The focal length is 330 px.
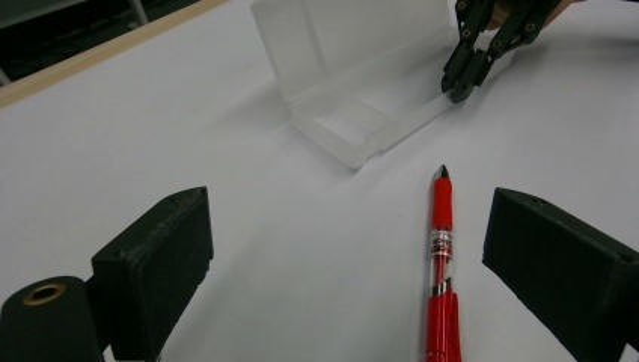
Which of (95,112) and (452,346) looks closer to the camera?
(452,346)

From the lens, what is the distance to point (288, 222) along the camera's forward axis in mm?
201

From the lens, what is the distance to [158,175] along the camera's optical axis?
0.232 meters

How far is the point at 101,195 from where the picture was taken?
0.220 metres

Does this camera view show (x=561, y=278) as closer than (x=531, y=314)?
Yes

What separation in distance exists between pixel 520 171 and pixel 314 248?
0.506ft

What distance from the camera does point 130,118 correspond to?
27.9 centimetres

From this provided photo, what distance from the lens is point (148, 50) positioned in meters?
0.366

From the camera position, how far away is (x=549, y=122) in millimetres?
259

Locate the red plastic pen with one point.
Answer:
(440, 255)

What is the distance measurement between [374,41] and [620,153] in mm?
205

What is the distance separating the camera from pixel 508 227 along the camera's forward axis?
0.288 ft

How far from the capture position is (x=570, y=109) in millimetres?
270

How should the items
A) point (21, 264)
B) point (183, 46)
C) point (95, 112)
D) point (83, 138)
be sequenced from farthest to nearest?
1. point (183, 46)
2. point (95, 112)
3. point (83, 138)
4. point (21, 264)

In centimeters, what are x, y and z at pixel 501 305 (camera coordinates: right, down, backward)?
(9.2, 6.3, -16.3)

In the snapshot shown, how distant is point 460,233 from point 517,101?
15.7 centimetres

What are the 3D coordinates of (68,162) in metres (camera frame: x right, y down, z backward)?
(-0.188, -0.014, -0.244)

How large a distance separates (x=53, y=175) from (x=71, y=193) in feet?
0.095
